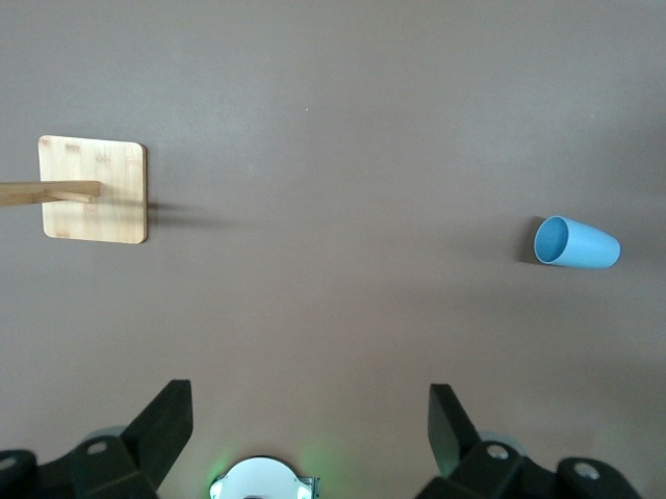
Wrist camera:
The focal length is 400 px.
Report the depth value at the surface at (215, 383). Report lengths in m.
The depth is 0.710 metres.
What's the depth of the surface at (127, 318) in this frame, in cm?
About 68.3 centimetres.
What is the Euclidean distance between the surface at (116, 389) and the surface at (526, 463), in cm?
Somewhere around 76.7 centimetres.
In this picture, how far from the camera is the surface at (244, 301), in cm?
That's 68.3 centimetres.
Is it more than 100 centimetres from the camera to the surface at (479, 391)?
no
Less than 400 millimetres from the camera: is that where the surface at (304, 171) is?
no
